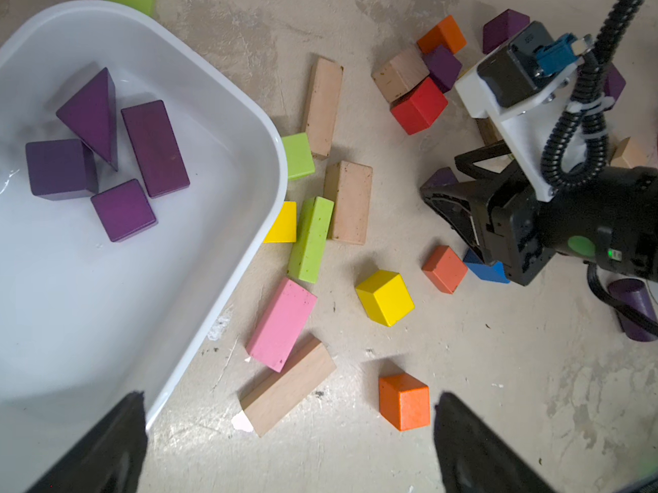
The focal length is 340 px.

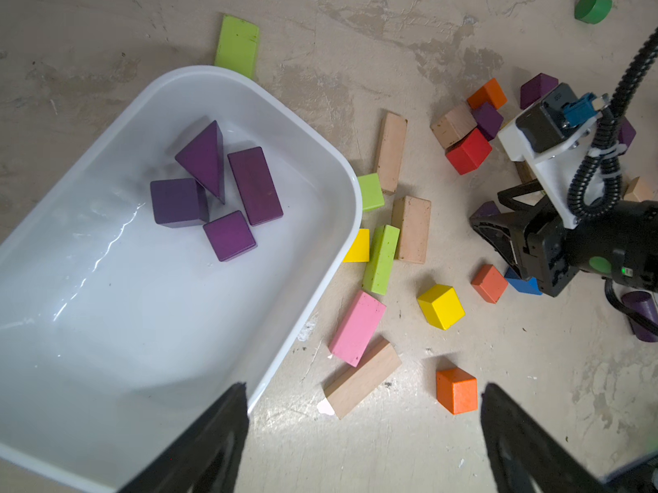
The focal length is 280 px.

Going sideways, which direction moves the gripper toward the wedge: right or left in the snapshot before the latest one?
left

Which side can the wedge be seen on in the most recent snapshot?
left

